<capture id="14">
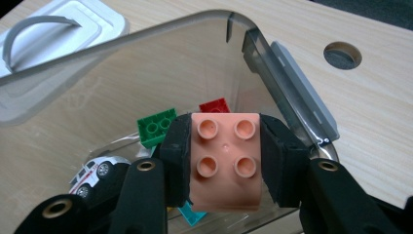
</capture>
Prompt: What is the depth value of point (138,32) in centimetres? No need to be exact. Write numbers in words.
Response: Seventeen centimetres.

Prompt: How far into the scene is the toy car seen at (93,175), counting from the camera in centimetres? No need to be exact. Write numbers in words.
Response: Twenty-one centimetres.

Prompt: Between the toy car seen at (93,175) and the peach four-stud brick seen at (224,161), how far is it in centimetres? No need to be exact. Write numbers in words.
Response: Seventeen centimetres.

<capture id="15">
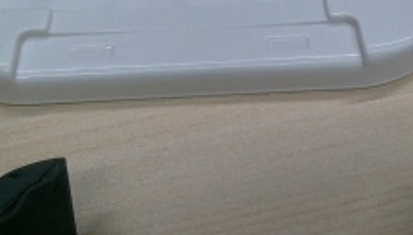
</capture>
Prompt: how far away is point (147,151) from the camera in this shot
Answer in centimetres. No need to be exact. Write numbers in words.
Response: Eleven centimetres.

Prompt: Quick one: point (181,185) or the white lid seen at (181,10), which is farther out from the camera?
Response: The white lid seen at (181,10).

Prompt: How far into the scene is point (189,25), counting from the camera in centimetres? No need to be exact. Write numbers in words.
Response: Twelve centimetres.

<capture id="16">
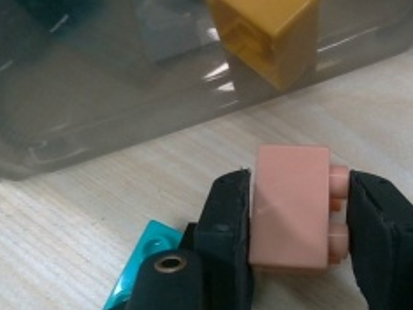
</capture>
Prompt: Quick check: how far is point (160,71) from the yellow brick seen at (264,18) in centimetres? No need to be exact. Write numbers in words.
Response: Six centimetres.

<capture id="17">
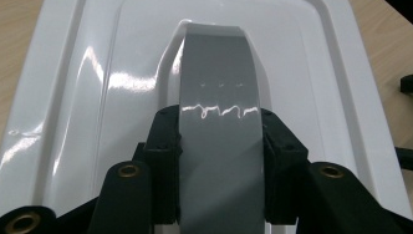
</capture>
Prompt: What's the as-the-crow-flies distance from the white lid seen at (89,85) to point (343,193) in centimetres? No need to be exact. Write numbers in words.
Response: Ten centimetres.

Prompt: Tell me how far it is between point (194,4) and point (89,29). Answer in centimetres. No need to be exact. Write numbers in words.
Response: Six centimetres.

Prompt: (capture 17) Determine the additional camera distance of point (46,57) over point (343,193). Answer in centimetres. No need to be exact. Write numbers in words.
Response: Four centimetres.

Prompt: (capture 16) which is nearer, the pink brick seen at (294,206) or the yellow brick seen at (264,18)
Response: The pink brick.

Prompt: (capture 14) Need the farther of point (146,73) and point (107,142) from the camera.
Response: Point (107,142).

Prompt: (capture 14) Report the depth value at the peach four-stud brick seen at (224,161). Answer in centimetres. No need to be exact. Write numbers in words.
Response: Ten centimetres.

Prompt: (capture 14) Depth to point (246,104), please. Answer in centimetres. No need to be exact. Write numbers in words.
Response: Twenty-one centimetres.

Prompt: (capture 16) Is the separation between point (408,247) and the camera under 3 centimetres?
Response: No.

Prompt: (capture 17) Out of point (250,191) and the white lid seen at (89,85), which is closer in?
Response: Point (250,191).

